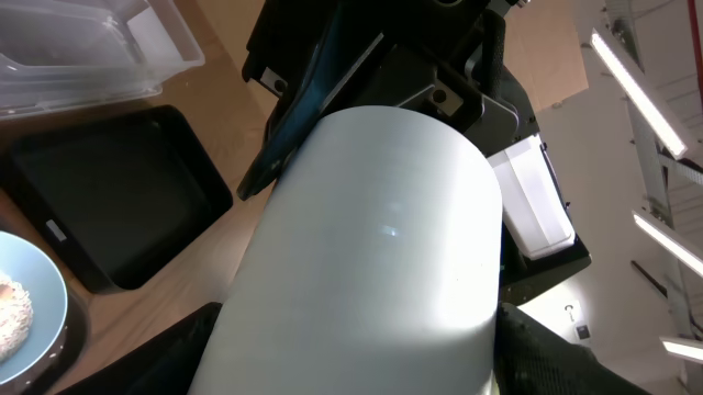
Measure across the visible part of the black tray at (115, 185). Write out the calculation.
Real span: about 19.7 cm
Opposite edges: (73, 127), (176, 254)
Span in the image = sqrt((176 - 73)^2 + (254 - 127)^2) = 164 px
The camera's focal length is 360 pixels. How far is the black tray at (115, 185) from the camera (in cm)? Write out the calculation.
Depth = focal length * real span / span in the image = 360 * 19.7 / 164 = 43.2 cm
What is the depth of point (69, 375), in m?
0.328
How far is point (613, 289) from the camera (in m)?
4.048
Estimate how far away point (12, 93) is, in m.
0.364
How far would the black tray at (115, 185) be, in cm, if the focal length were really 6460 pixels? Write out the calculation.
Depth = focal length * real span / span in the image = 6460 * 19.7 / 164 = 776.0 cm
